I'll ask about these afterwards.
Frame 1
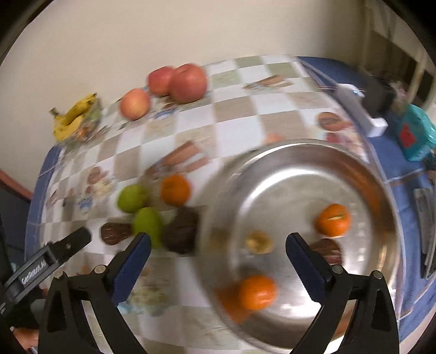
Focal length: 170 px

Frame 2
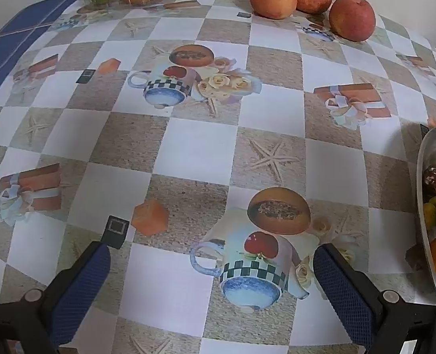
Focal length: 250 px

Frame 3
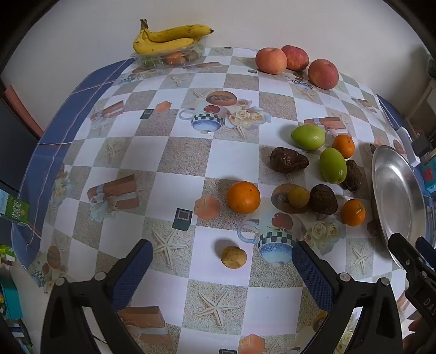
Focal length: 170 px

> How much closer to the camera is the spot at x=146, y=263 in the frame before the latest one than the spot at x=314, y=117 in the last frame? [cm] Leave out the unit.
6.8
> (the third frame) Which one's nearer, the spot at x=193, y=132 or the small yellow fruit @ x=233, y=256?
small yellow fruit @ x=233, y=256
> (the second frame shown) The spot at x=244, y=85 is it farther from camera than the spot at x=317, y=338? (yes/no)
yes
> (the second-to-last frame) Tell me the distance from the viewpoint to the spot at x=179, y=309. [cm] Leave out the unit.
16.0
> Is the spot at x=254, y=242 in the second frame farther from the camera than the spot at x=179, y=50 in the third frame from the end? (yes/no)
no
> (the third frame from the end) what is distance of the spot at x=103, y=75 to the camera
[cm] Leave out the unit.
31.6
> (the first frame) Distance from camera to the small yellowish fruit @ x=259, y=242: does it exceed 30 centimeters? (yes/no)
no
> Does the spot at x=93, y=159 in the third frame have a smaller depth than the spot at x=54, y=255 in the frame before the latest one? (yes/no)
no
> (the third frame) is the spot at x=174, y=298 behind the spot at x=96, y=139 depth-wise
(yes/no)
no
